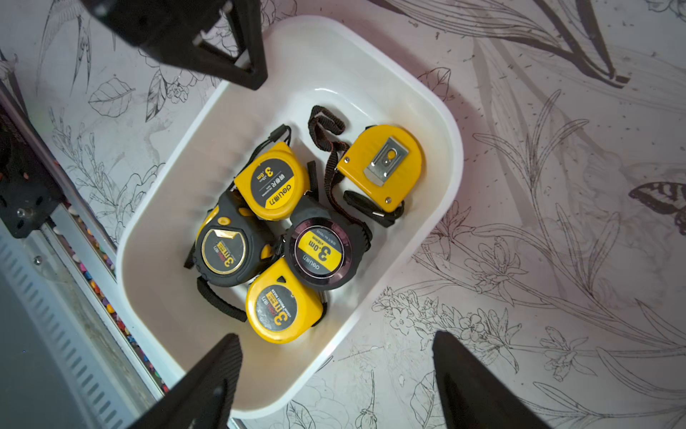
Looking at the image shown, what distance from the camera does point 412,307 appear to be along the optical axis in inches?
8.27

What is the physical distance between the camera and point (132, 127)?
0.844 ft

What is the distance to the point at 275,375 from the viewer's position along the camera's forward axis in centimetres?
19.7

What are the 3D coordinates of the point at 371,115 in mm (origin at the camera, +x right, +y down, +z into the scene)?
(30, -78, 213)

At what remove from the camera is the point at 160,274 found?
21.2 centimetres

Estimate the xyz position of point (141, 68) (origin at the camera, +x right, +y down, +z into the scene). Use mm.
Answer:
(-208, -140, 255)

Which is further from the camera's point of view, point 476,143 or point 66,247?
point 66,247

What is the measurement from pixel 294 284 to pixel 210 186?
0.379 feet

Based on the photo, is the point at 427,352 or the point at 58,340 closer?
the point at 427,352

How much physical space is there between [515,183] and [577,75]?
92 millimetres

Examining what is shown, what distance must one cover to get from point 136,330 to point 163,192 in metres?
0.162

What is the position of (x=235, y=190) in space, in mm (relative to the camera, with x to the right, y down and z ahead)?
(-90, -17, 214)

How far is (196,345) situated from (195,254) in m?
0.069

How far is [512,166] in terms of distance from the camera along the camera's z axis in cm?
19.8

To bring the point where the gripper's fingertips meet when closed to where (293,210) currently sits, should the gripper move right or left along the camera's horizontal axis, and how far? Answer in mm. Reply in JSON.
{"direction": "left", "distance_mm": 36}

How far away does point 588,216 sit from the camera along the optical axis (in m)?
0.190

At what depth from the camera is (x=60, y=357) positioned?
0.872 feet

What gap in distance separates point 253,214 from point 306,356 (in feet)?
0.386

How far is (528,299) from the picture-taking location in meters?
0.196

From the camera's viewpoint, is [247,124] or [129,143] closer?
[247,124]

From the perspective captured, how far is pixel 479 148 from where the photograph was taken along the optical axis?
0.663 ft

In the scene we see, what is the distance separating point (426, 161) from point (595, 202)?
0.136 meters

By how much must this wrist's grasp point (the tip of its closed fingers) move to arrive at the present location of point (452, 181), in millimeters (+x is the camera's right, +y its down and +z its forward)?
(74, -68, 60)

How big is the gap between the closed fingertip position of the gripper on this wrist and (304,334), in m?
0.135

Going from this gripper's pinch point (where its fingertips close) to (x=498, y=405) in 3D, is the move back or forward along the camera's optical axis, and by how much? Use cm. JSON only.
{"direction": "back", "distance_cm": 3.4}
